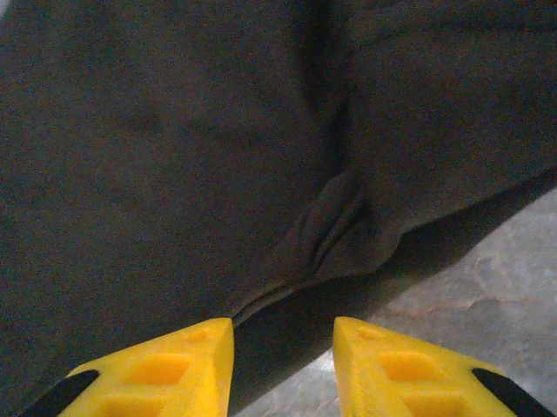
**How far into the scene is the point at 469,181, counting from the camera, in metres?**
0.086 metres

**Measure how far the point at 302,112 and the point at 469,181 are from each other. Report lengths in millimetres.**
50 millimetres

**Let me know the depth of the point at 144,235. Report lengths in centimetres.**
12.7 centimetres

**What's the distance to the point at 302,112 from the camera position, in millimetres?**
103 millimetres

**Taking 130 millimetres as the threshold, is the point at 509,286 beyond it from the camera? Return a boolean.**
False

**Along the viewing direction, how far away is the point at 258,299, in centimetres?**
11.2 centimetres

